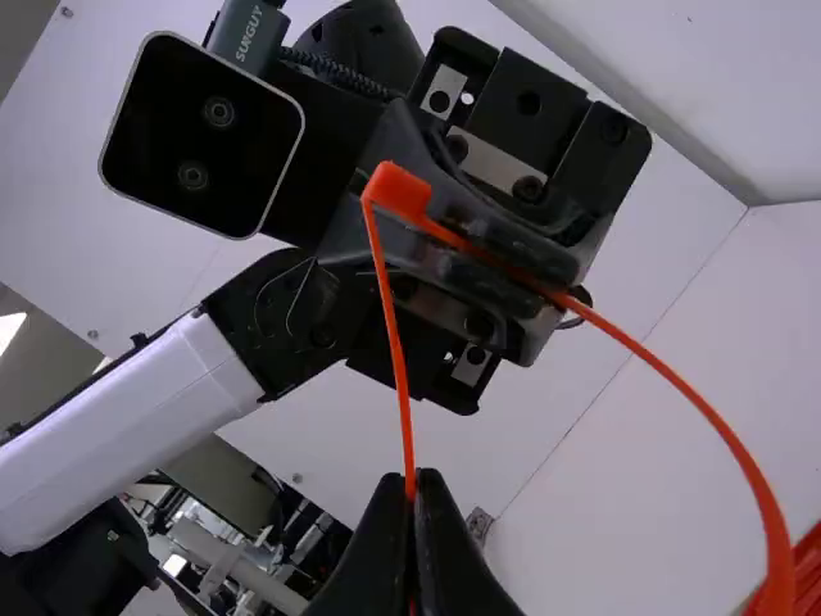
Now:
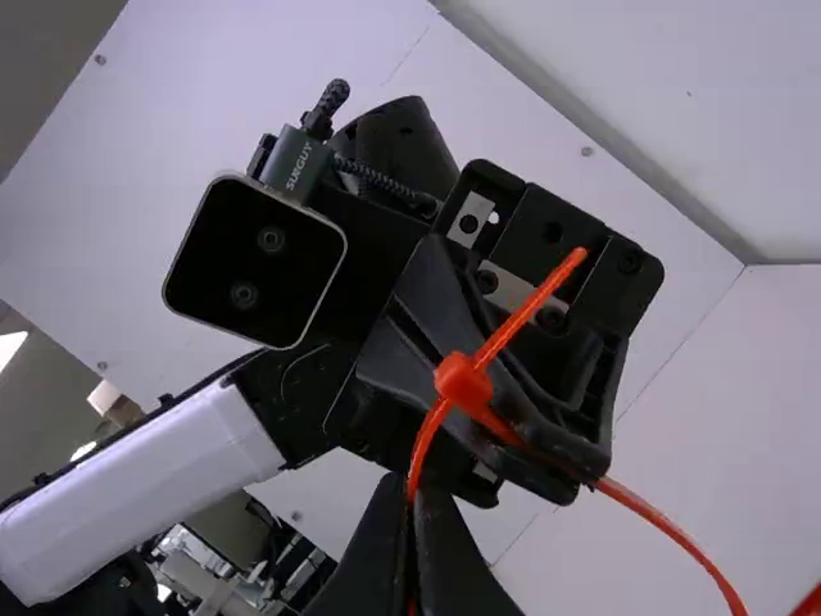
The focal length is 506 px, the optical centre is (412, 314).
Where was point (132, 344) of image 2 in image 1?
[122, 311]
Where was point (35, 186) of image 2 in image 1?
[9, 151]
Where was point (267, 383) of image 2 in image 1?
[240, 309]
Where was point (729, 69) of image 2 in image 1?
out of view
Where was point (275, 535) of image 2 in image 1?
[282, 503]
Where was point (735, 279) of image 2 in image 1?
[737, 222]
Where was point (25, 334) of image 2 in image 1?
[24, 315]
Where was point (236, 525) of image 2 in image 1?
[243, 493]
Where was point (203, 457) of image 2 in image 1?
[178, 398]
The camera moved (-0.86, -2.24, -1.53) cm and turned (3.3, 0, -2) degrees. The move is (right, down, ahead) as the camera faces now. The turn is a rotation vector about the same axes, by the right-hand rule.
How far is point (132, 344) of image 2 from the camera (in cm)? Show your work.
Same point in image 1: (122, 311)
Lens distortion: small
With the camera's turn undone = (122, 311) rotated by (-3.3, 0, 2) degrees = (122, 330)
Parallax in y = 330 - 344 = -14 px
Pixels from centre = 330 - 314 = 16 px
Depth = (focal length * move down - pixels from centre * move ahead) / parallax = (506 * (-2.24) - 16 * (-1.53)) / (-14) = (-1133.44 - (-24.48)) / (-14) = -1108.96 / (-14) = 79.2 cm
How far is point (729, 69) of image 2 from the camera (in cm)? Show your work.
Same point in image 1: out of view, so can't triangulate
Depth by eye: about 51.0 cm
